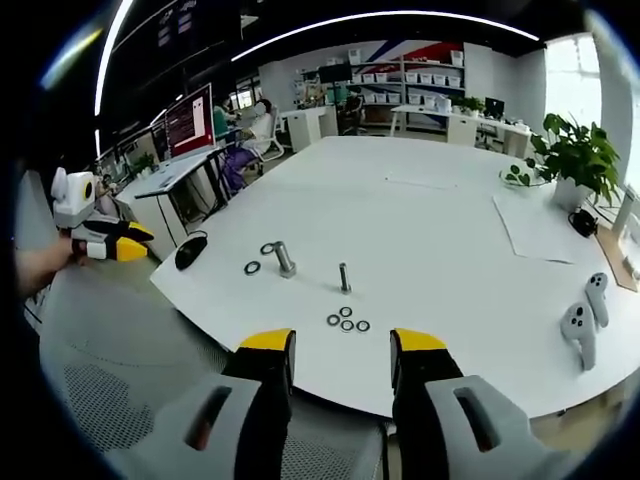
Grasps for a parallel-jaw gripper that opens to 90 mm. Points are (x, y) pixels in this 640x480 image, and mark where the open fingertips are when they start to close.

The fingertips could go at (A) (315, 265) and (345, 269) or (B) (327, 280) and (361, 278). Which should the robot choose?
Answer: B

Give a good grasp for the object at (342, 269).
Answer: [[328, 278], [361, 280]]

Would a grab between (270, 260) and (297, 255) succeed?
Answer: Yes

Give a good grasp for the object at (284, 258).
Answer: [[269, 261], [298, 254]]

